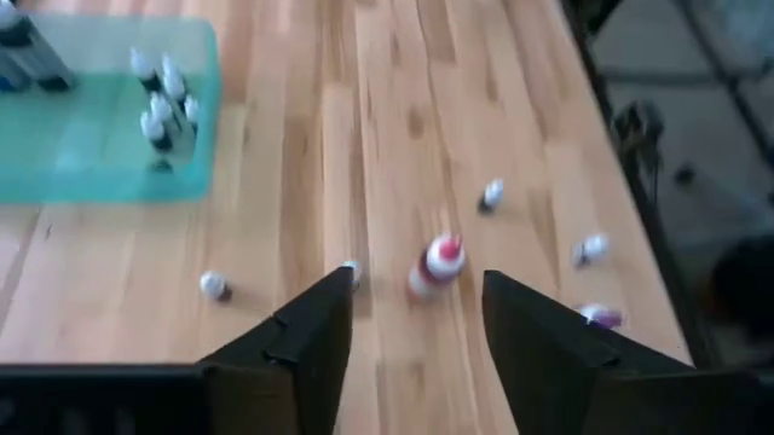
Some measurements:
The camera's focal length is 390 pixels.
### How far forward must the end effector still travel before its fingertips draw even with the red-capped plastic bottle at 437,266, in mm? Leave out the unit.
175

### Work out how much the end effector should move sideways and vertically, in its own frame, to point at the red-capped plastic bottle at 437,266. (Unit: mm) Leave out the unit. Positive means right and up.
+25, -80

